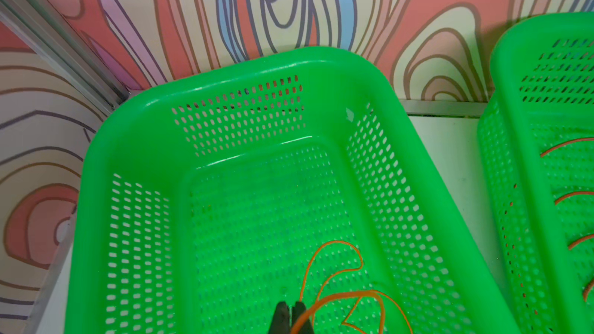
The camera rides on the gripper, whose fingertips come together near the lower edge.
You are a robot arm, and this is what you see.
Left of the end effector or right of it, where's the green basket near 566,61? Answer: right
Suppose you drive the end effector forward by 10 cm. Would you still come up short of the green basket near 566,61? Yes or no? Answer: yes
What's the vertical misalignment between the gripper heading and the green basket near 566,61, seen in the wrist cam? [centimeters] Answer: 7.0 up
